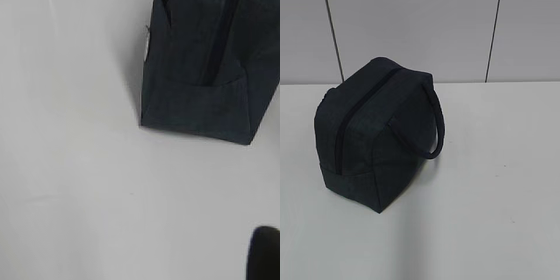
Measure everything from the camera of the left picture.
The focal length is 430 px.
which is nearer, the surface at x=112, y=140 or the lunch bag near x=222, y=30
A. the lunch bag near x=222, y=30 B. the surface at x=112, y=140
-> A
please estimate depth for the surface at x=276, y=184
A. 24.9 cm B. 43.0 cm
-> B
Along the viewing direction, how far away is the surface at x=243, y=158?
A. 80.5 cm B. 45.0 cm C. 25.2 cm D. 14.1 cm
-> B
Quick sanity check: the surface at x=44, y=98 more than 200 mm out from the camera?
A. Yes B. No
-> A
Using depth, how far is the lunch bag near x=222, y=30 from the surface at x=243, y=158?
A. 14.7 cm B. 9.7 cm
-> A
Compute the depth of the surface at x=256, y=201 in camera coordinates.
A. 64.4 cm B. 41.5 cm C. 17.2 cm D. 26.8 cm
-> B
